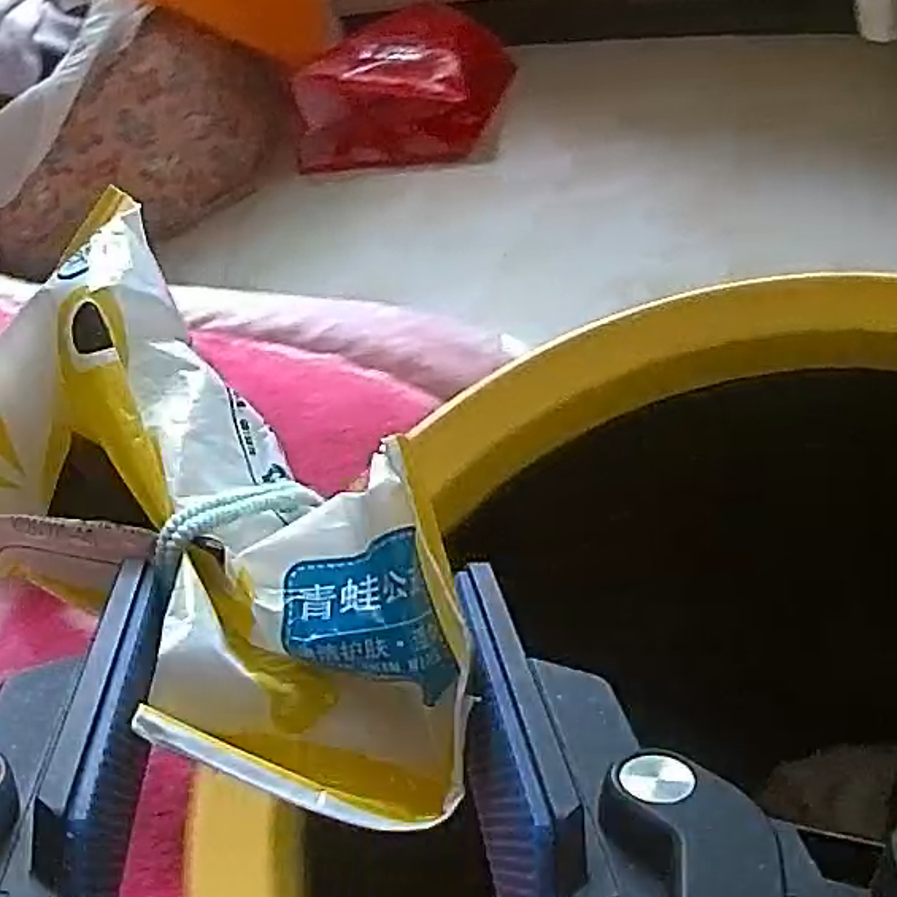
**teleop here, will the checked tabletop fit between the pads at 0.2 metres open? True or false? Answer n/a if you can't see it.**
n/a

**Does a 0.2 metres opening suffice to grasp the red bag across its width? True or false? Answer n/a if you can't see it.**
false

